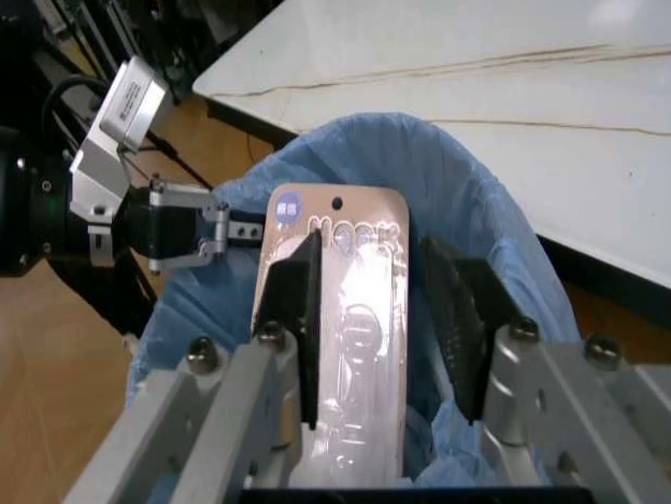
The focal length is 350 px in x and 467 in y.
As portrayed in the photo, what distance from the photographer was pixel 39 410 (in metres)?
1.36

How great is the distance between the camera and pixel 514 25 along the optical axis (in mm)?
362

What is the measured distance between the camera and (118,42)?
234.6 centimetres

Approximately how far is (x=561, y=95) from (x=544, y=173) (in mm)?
76

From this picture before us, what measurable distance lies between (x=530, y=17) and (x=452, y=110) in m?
0.13

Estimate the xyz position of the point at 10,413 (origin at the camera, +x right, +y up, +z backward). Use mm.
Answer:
(-1337, -496, -1406)

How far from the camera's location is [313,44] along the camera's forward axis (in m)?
0.50

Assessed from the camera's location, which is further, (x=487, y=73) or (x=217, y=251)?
(x=487, y=73)

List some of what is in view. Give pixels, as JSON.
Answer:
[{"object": "packet", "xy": [343, 317]}]

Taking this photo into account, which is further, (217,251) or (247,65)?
(247,65)

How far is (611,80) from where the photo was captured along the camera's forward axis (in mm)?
277

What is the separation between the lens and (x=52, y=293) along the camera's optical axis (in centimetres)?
177.8

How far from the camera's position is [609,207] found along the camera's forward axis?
219mm

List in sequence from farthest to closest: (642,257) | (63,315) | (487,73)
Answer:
1. (63,315)
2. (487,73)
3. (642,257)

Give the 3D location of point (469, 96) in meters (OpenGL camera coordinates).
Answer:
(0.125, 0.109, -0.323)

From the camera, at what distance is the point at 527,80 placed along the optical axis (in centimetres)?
31.0

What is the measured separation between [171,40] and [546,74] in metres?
2.34

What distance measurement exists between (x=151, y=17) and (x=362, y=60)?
2192 mm
